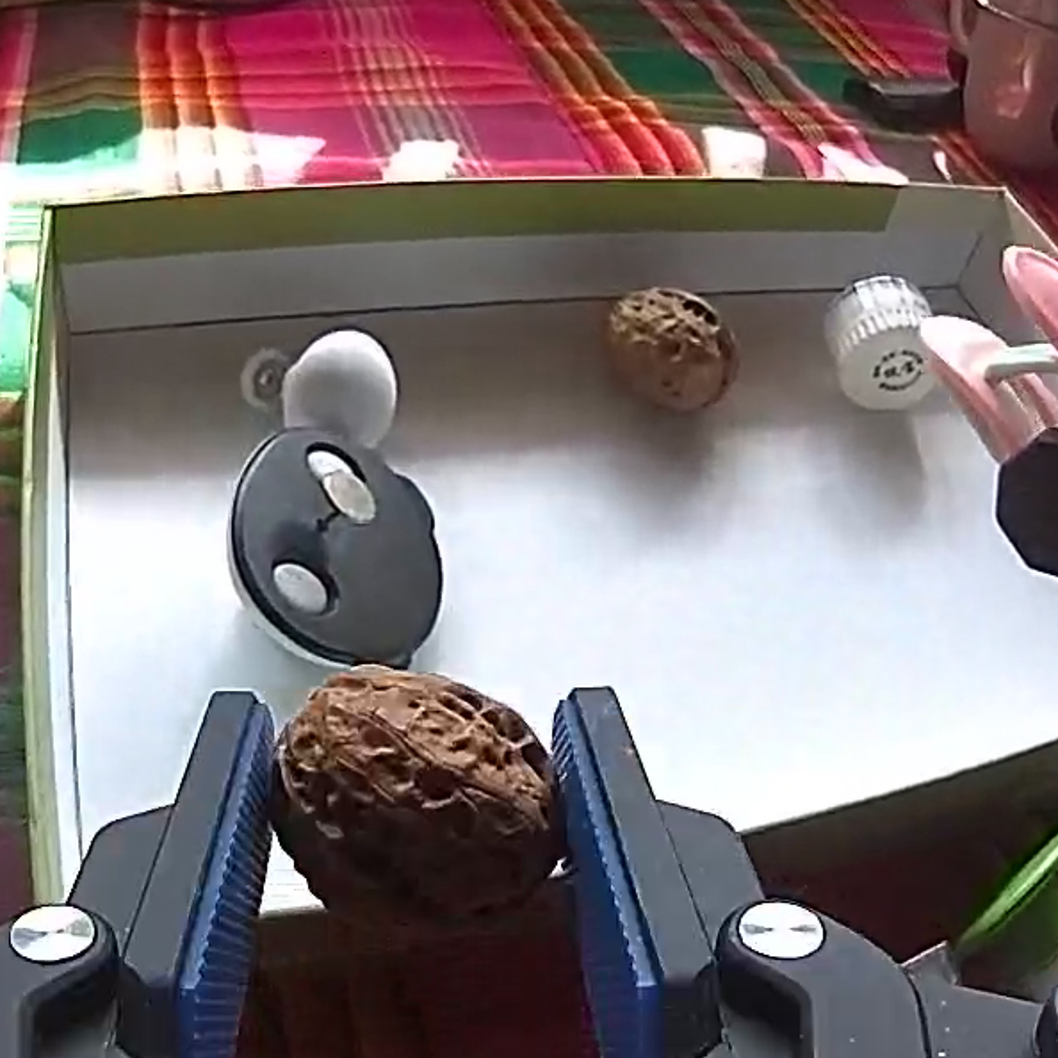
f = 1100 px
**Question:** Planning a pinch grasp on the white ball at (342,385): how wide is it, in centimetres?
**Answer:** 2.1 cm

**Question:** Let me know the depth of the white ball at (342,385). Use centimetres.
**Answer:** 20.1 cm

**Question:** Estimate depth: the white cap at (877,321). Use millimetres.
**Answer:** 226 mm

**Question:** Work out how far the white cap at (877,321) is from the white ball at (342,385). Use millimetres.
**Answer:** 120 mm

